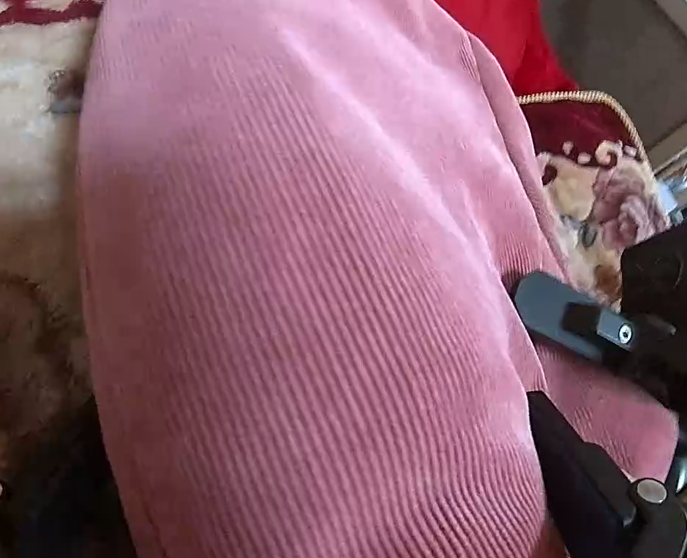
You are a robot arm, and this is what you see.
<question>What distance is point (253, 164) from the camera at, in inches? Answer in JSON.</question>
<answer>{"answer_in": 2.9}</answer>
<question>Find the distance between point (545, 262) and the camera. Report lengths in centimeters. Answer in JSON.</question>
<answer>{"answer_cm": 14.9}</answer>
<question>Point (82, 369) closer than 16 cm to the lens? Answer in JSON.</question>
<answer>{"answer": true}</answer>
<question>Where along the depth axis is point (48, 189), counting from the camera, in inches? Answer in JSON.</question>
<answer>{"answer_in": 4.7}</answer>
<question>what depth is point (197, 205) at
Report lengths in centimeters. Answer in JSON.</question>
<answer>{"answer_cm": 7.0}</answer>
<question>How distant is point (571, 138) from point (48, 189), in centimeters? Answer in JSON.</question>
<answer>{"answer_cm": 57.9}</answer>
